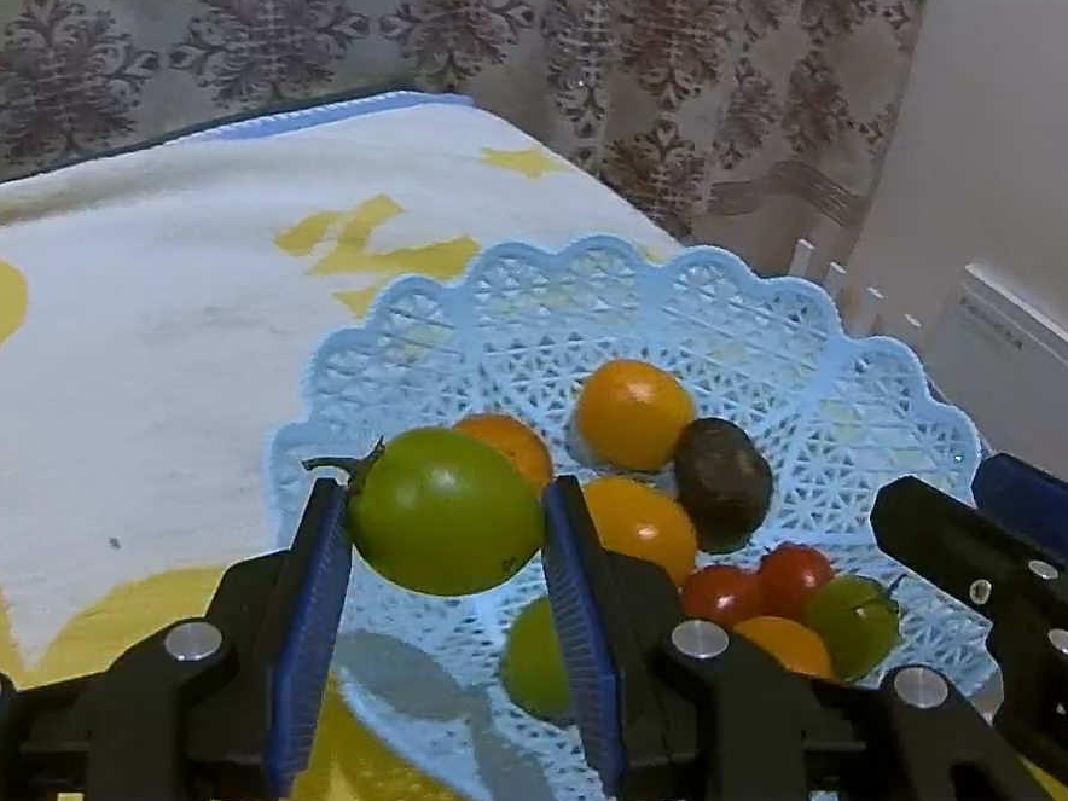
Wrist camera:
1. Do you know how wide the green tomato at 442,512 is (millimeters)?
30 mm.
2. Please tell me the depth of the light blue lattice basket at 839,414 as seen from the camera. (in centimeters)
24.1 cm.
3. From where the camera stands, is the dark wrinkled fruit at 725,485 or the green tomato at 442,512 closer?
The green tomato.
